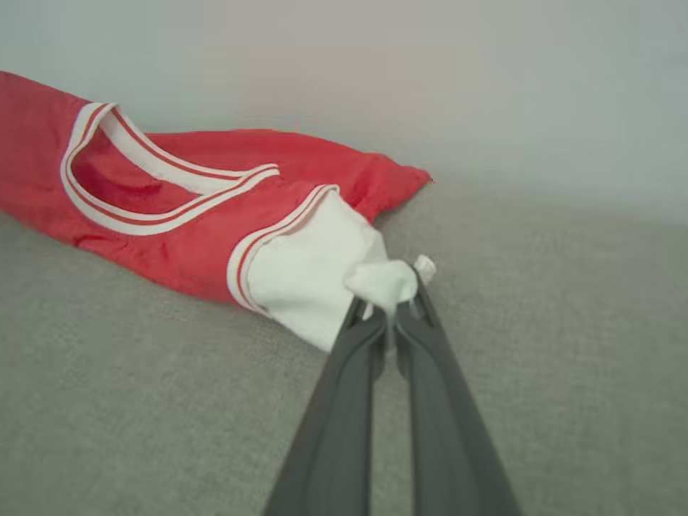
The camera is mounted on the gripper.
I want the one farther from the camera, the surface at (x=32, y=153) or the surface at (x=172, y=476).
The surface at (x=32, y=153)

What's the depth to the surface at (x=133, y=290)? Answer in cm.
23.1 cm

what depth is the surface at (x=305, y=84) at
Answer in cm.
43.9 cm

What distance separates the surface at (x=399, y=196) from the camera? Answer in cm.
27.7 cm

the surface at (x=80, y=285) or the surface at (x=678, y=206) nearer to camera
The surface at (x=80, y=285)

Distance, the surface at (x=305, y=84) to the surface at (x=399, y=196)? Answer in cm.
25.0 cm

